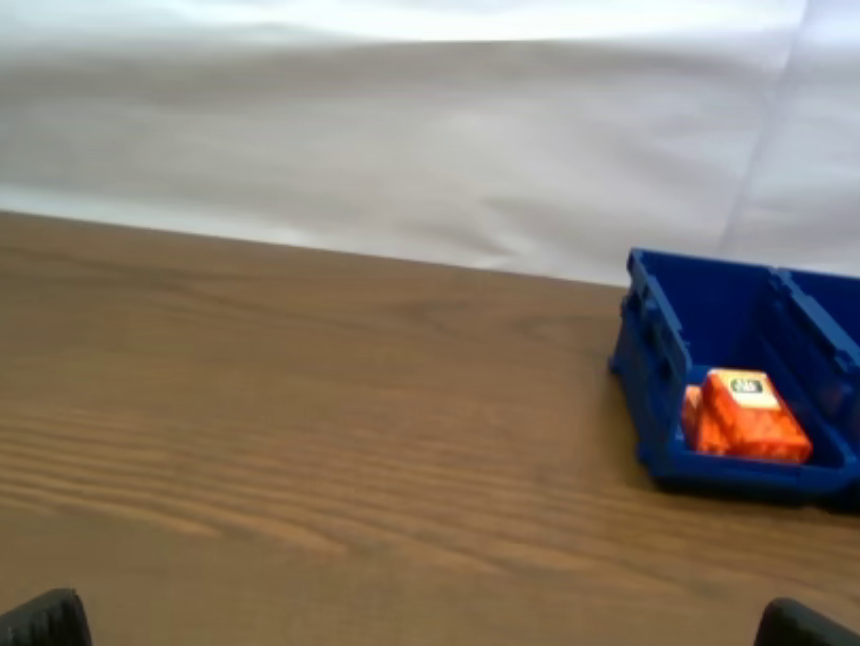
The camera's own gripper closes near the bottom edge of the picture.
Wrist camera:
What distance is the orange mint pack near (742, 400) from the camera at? 0.374 m
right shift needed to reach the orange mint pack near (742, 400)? yep
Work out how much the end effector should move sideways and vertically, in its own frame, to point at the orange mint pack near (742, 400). 0.165 m to the right; 0.101 m down
